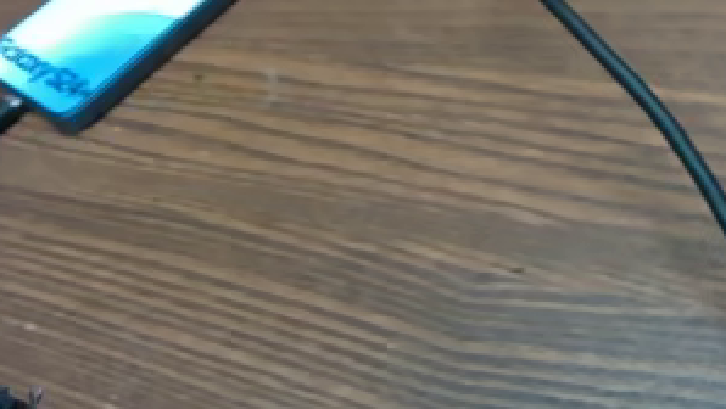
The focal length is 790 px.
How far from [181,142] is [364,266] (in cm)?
8.9

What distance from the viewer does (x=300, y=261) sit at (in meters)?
0.23

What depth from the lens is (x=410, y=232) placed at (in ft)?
0.73

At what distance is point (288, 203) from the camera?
0.794 ft

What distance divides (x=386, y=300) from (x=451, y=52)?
0.308ft

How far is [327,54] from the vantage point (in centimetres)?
27.9

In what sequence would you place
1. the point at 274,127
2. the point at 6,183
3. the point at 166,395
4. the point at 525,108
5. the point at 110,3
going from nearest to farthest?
the point at 166,395
the point at 525,108
the point at 274,127
the point at 6,183
the point at 110,3

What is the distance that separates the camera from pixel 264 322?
0.22 m

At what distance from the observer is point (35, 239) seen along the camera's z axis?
0.27 meters

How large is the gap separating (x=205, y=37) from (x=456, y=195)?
134mm

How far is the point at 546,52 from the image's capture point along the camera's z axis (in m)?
0.25

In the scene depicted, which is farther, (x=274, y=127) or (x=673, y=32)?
(x=274, y=127)

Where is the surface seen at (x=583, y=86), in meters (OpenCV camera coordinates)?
(0.067, -0.036, 0.234)

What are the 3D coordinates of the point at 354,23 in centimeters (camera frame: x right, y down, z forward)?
(-0.3, -6.6, 28.6)

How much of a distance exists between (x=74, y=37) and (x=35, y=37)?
0.78 inches

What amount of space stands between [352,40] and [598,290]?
13.4 cm

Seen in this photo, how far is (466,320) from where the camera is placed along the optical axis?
7.86 inches

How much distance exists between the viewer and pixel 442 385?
191mm

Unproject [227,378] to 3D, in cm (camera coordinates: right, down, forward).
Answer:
(-3.4, 4.4, 21.2)

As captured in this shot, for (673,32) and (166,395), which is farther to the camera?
(673,32)

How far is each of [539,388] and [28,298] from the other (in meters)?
0.16

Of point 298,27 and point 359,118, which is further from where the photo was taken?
point 298,27

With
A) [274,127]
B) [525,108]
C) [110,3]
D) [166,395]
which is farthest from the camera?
[110,3]
